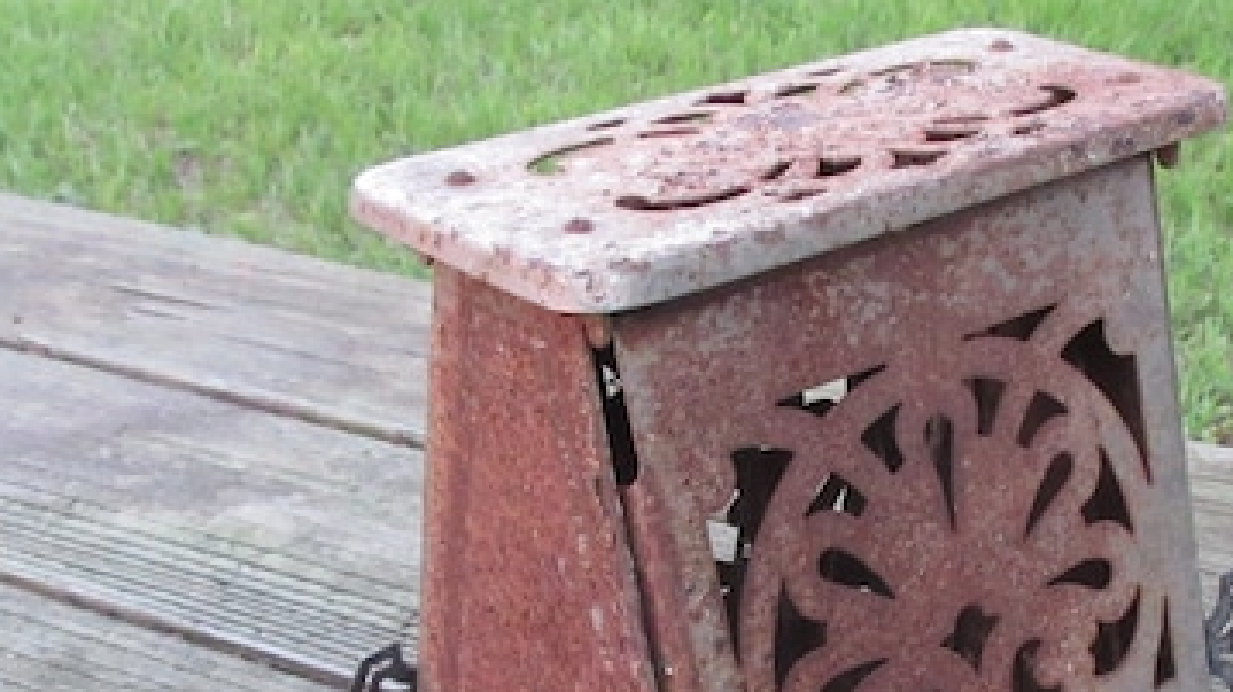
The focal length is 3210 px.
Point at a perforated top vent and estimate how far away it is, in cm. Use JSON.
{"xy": [780, 163], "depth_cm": 49.6}
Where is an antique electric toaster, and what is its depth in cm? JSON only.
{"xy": [807, 611], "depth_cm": 50.4}
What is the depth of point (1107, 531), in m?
0.55
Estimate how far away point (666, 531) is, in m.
0.48
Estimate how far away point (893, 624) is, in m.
0.52
